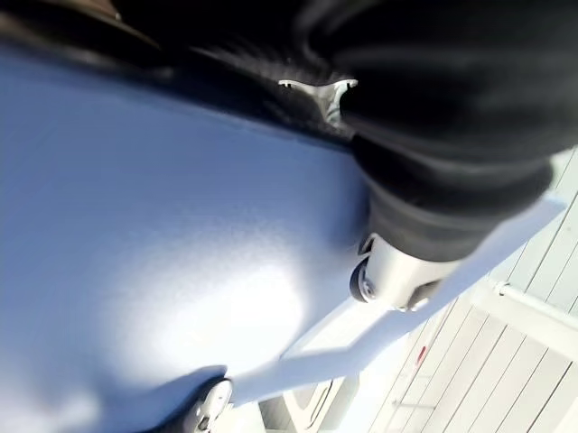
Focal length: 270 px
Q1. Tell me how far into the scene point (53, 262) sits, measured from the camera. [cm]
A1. 7.2

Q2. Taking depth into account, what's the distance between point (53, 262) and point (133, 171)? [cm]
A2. 3.5

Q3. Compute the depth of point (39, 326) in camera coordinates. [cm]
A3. 8.3

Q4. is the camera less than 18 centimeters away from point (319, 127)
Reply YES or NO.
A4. YES

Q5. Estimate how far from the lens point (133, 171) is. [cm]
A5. 6.5

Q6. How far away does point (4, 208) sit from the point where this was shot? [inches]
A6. 2.4

